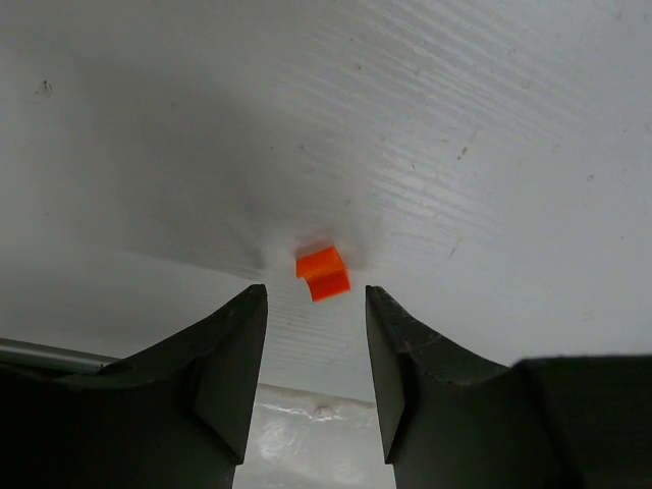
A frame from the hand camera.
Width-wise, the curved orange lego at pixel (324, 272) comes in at 1.6 cm.
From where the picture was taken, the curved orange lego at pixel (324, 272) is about 14.9 cm away.
